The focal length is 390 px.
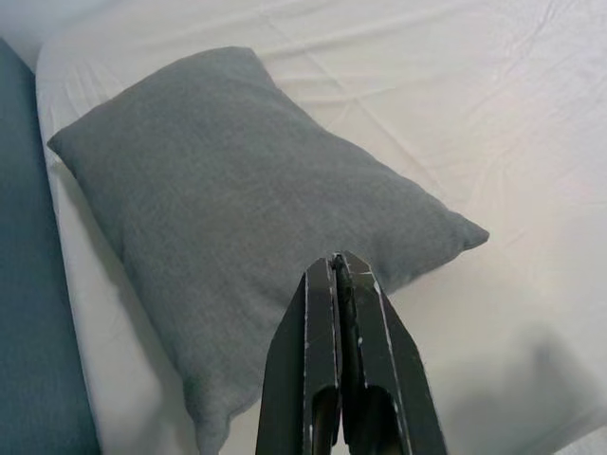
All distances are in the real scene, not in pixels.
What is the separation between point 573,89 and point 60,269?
0.565m

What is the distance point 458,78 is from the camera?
44.5cm

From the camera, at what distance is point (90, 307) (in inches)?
14.73

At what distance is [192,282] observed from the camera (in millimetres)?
270

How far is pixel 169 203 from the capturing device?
0.987 feet

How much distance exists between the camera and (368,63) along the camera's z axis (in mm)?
483

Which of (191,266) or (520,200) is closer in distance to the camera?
(191,266)

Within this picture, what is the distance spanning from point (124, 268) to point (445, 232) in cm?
26.0

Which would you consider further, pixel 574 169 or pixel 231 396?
pixel 574 169

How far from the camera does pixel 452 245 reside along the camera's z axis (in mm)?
304

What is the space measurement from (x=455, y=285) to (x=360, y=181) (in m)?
0.131

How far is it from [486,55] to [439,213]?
0.274 metres

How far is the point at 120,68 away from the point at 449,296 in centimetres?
54.9

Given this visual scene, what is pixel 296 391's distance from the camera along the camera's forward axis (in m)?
0.064

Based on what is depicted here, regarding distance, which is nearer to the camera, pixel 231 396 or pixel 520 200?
pixel 231 396

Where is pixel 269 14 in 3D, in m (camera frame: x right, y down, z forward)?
(-0.054, -0.319, 0.575)

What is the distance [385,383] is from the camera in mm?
64

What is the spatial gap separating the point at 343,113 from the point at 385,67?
8.8 centimetres

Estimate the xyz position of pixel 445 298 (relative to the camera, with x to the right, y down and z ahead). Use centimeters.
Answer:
(12.1, 6.2, 33.3)

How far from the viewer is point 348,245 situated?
0.898 ft

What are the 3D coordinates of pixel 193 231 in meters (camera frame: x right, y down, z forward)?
(-0.083, 0.004, 0.282)
